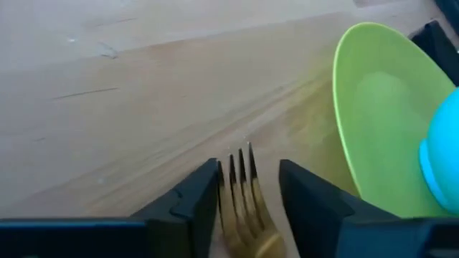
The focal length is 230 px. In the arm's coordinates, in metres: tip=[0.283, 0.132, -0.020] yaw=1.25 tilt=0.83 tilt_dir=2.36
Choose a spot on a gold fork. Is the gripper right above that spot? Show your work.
Gold fork: at (240, 211)
Where the gripper would land: (252, 171)
Offset right in the image ~ -0.008 m
Offset up in the image ~ -0.018 m
Image right, in the arm's axes = (cos(yaw), sin(yaw)) = (cos(1.25), sin(1.25)) = (0.315, 0.949)
Image up, in the arm's axes = (-sin(yaw), cos(yaw)) = (-0.949, 0.315)
Move = offset right * image right + offset up * image up = -0.008 * (0.315, 0.949) + (-0.018) * (-0.949, 0.315) = (0.015, -0.013) m
New position = tip + move = (0.283, 0.132) + (0.015, -0.013) = (0.298, 0.119) m
Distance to move = sqrt(0.015**2 + (-0.013)**2) = 0.01985 m
Lined up (within 0.02 m)? 0.01985 < 0.02, so yes
